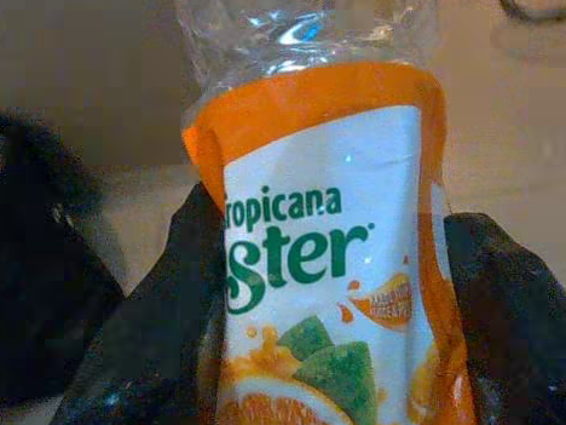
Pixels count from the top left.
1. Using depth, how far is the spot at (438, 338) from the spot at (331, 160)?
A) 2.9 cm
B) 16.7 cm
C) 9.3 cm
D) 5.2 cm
A
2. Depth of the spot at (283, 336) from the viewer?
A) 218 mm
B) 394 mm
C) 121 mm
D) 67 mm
D
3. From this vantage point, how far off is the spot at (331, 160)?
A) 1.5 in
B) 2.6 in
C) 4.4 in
B
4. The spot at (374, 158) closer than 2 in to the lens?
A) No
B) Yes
A
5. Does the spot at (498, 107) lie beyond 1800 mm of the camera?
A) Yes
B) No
B
